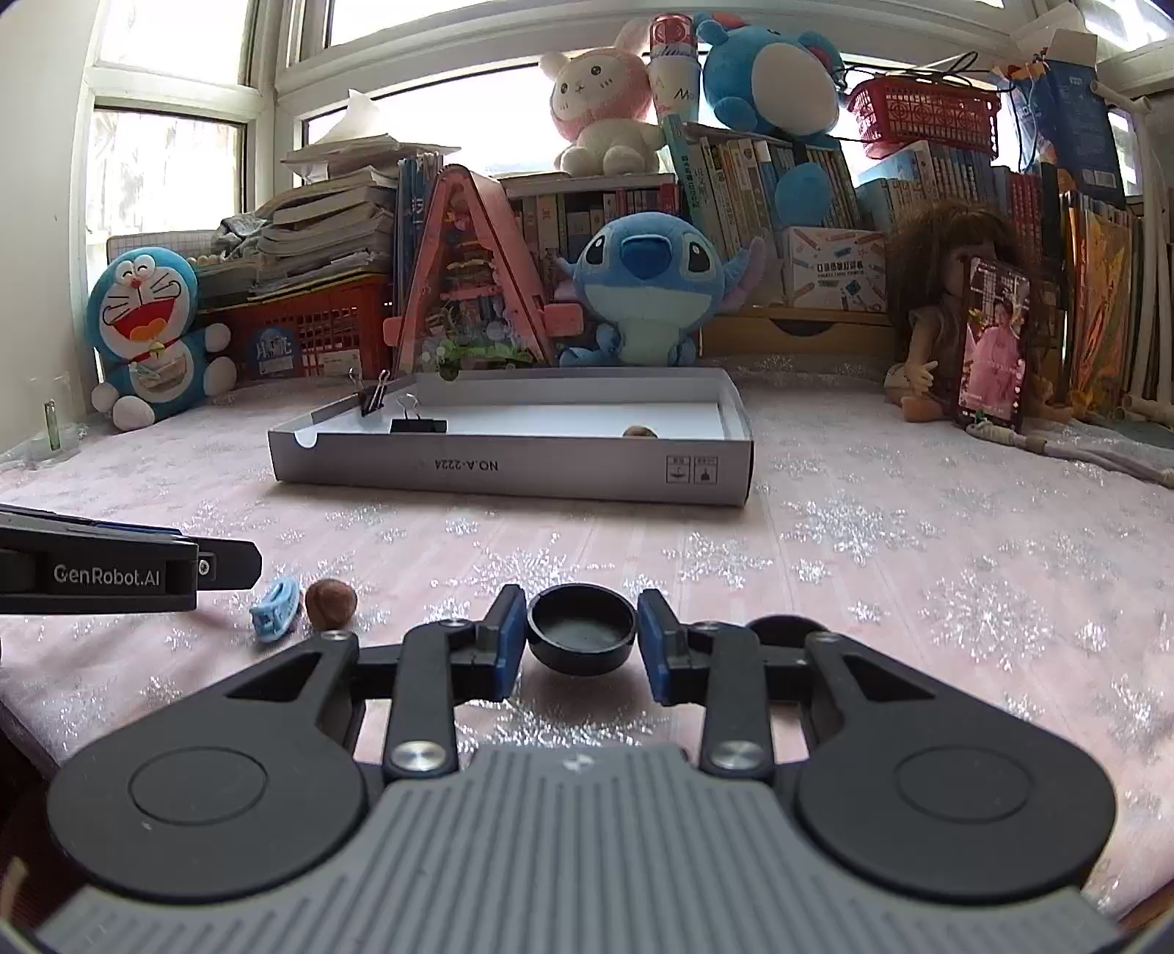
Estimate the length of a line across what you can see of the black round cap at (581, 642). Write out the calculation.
Actual size ≈ 2.7 cm
Edges: (579, 677), (585, 583)
Size in the image = √((585 − 579)² + (677 − 583)²) = 94 px
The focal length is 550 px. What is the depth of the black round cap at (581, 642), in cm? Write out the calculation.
Distance = focal length × actual size / size in the image = 550 × 2.7 / 94 = 15.8 cm
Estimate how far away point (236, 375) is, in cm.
65.3
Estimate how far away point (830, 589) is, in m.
0.202
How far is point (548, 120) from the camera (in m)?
0.738
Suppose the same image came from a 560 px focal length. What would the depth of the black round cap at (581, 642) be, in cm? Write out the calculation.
Distance = focal length × actual size / size in the image = 560 × 2.7 / 94 = 16.1 cm
